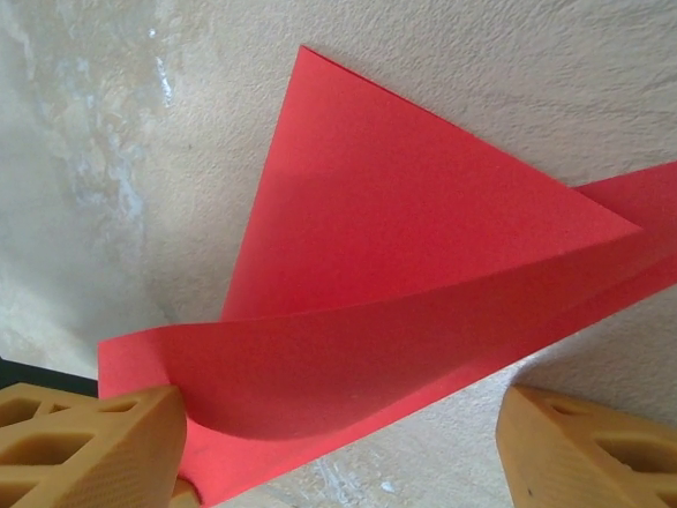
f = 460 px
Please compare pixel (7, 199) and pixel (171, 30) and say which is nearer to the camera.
pixel (171, 30)
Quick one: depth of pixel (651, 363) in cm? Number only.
7.5
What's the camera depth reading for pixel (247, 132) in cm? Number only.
10.8
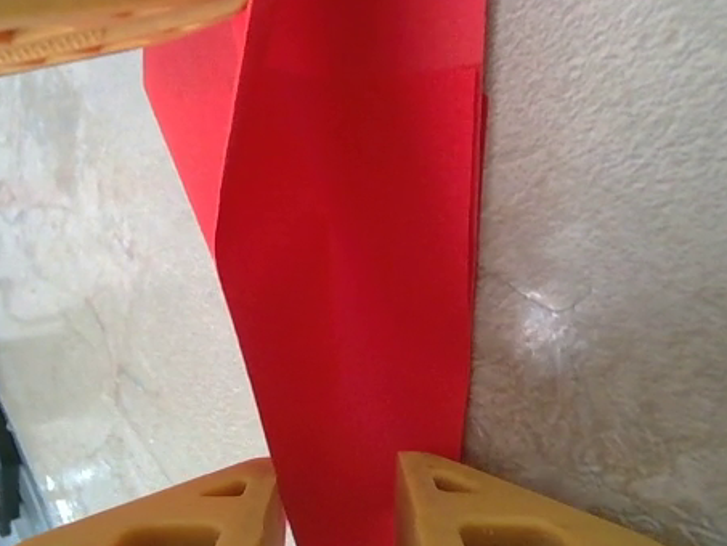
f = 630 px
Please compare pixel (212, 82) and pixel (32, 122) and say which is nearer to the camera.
pixel (212, 82)
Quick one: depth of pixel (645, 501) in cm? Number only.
7.3
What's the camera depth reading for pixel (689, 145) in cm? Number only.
6.4
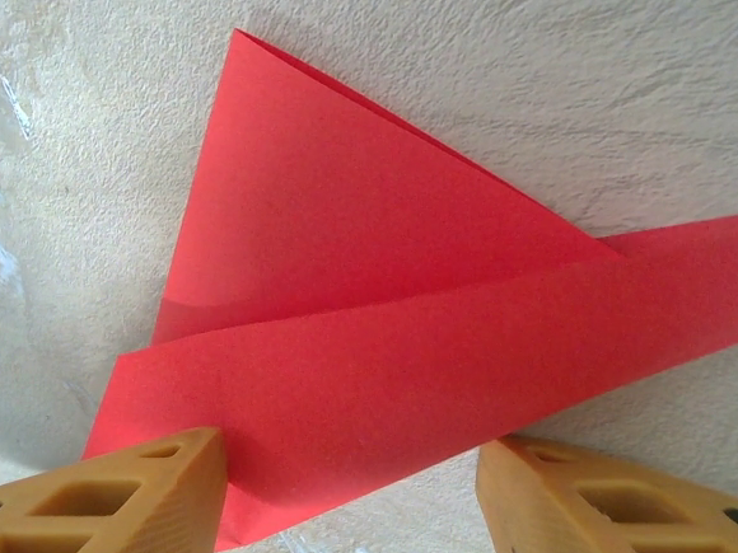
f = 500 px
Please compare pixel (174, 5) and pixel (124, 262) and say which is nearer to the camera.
pixel (174, 5)
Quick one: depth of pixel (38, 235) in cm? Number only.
11.2
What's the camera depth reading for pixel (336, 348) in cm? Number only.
8.3
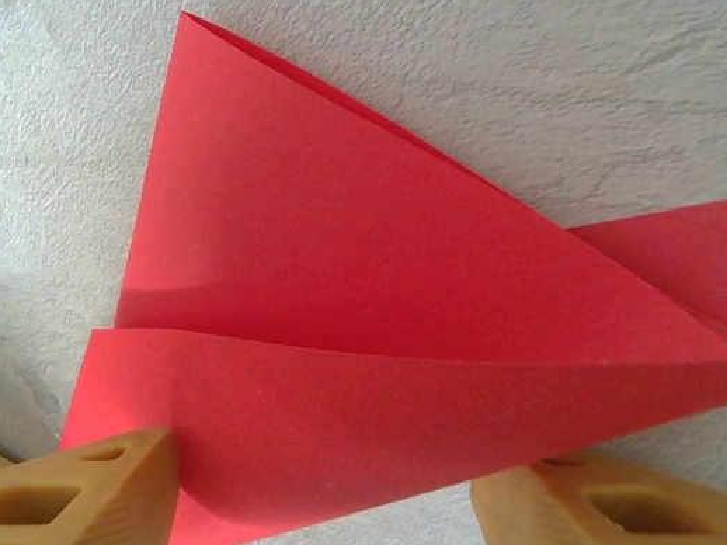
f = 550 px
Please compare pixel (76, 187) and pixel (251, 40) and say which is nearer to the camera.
pixel (251, 40)
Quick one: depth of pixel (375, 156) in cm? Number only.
7.4
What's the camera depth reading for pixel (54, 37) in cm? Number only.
8.7
